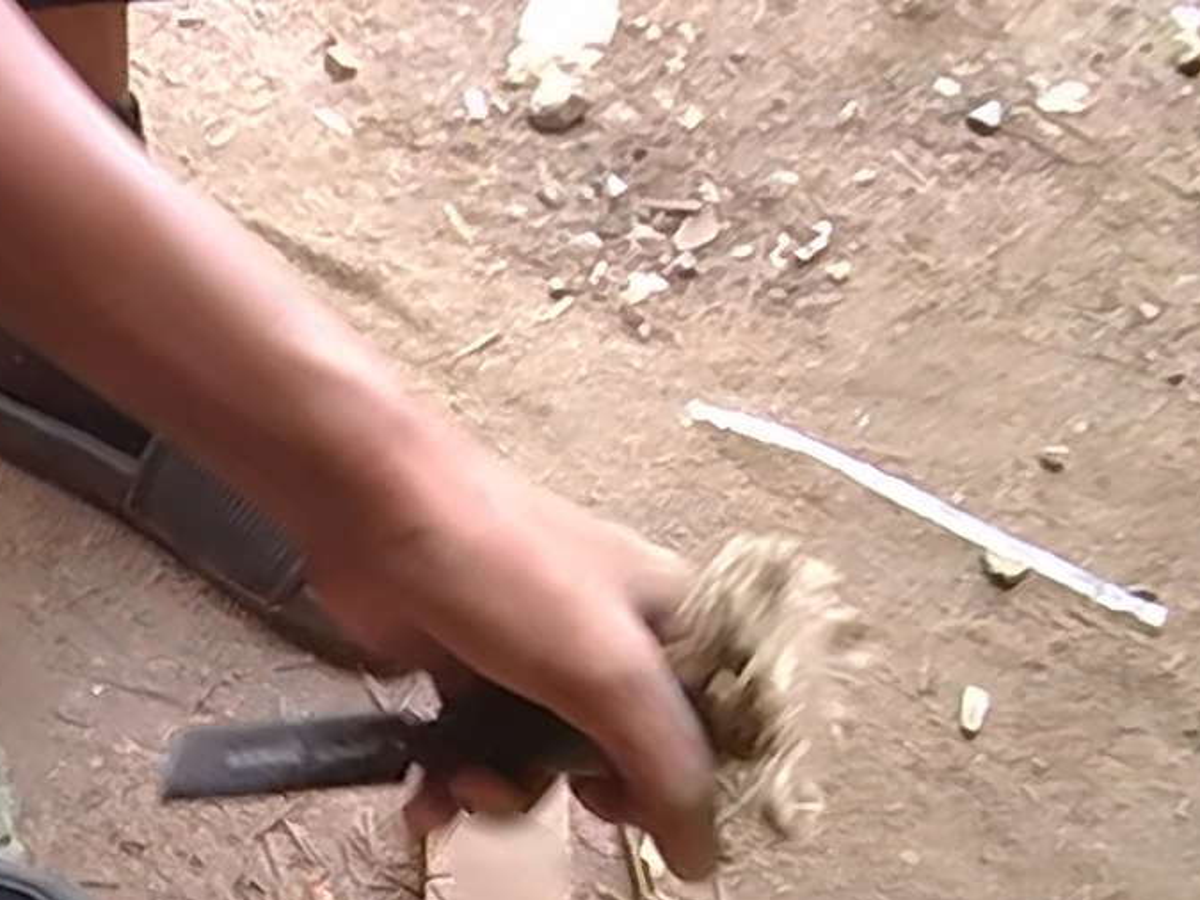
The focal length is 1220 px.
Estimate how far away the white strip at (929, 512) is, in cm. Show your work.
Edges: (690, 400), (1166, 615)
Real span ~ 23.9 cm
Apparent span = sqrt((1166 - 690)**2 + (615 - 400)**2) = 522 px
Distance = focal length * real span / apparent span = 1220 * 23.9 / 522 = 55.9 cm
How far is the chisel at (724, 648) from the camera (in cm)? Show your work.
Edges: (168, 754), (819, 793)
Real span ~ 16.7 cm
Apparent span = sqrt((819 - 168)**2 + (793 - 754)**2) = 652 px
Distance = focal length * real span / apparent span = 1220 * 16.7 / 652 = 31.2 cm
